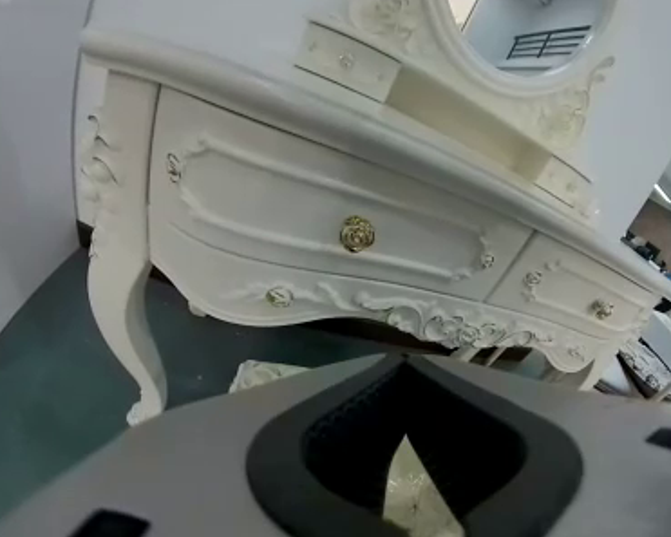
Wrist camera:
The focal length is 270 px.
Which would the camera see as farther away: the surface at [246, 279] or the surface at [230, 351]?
The surface at [230, 351].

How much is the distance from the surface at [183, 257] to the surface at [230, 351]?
24.8 inches.

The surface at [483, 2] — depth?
131.9 inches.

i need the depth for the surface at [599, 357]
16.5 inches.

